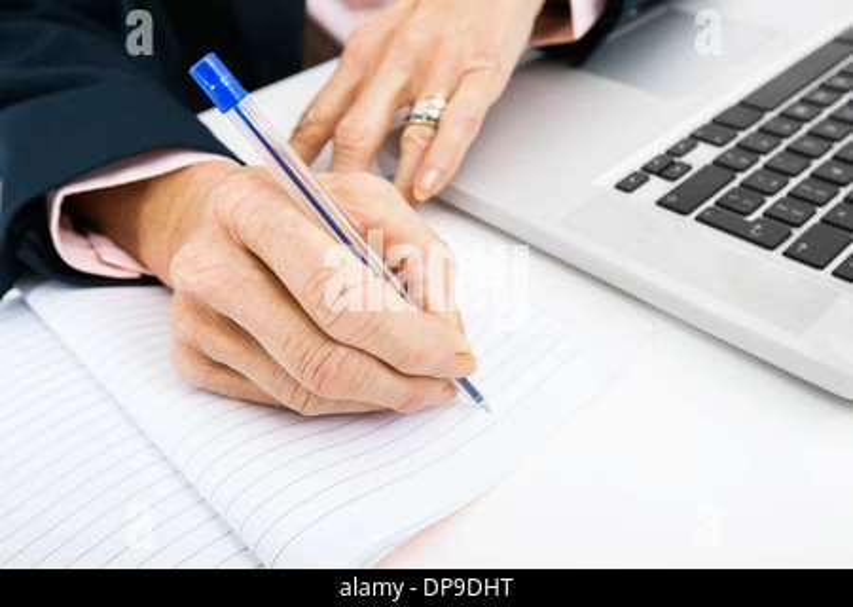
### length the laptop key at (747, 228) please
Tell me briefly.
It's about 0.028 meters long.

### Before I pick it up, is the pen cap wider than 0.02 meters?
No

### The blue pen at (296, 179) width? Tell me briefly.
About 0.008 meters across.

